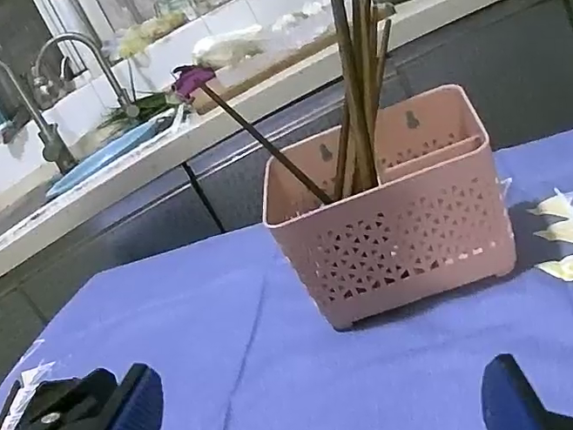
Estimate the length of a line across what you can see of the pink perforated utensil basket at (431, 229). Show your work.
Actual size ≈ 15.4 cm
Edge pixels: (279, 245), (495, 173)
Size in pixels = √((495 − 279)² + (245 − 173)²) = 228 px
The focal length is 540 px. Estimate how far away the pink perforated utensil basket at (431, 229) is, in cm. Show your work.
Distance from the camera = focal length × actual size ÷ size in pixels = 540 × 15.4 ÷ 228 = 36.5 cm
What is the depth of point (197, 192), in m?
0.854
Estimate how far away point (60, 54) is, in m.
1.261
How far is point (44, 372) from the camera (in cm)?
56.9
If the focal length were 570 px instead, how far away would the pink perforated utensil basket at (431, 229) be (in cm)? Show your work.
Distance from the camera = focal length × actual size ÷ size in pixels = 570 × 15.4 ÷ 228 = 38.5 cm
